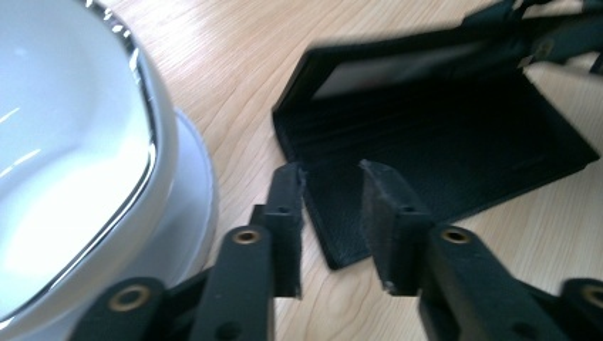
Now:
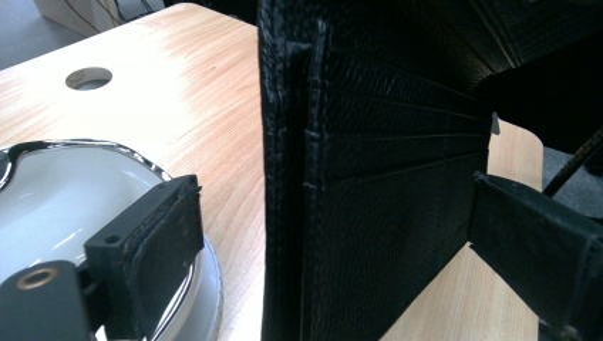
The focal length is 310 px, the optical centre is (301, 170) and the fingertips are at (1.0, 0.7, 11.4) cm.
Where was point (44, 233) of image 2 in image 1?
out of view
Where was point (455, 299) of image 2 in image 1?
[525, 237]
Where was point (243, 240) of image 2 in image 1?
[248, 145]
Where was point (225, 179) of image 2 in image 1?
[230, 70]
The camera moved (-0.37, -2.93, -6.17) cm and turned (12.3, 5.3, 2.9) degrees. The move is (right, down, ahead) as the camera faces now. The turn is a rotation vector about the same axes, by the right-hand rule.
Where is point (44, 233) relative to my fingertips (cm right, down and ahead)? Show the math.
In image 1: out of view, so can't triangulate
Depth ≈ 18.4 cm
Right of the camera ≈ -15.5 cm
Down from the camera ≈ 3.8 cm
From the fingertips = (right, down, depth) - fingertips = (-15.5, 3.8, 18.4) - (1.0, 0.7, 11.4) = (-16.5, 3.1, 7.0) cm
Between the fingers? no
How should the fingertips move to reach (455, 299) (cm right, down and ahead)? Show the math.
In image 1: (525, 237)
Lens distortion: small
With the camera's turn undone = (525, 237) rotated by (-12.3, -5.3, -2.9) degrees = (502, 293)
Parallax in x = 502 - 455 = 47 px
Pixels from centre = 502 - 301 = 201 px
Depth = (focal length · move right - pixels from centre · move ahead) / parallax = (310 · (-0.37) - 201 · (-6.17)) / 47 = (-114.7 - (-1240.17)) / 47 = 1125.47 / 47 = 23.9 cm
Right of the camera ≈ 12.1 cm
Down from the camera ≈ 10.0 cm
From the fingertips = (right, down, depth) - fingertips = (12.1, 10.0, 23.9) - (1.0, 0.7, 11.4) = (11.1, 9.3, 12.5) cm
Between the fingers? no
